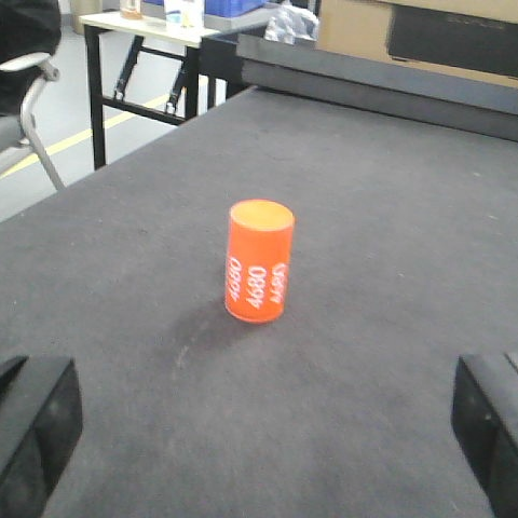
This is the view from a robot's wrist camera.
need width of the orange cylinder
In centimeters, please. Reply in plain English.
I'd put it at 4.2 cm.

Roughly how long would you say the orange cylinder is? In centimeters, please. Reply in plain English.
8.8 cm or so.

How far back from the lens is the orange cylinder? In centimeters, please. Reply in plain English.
34.5 cm, roughly.

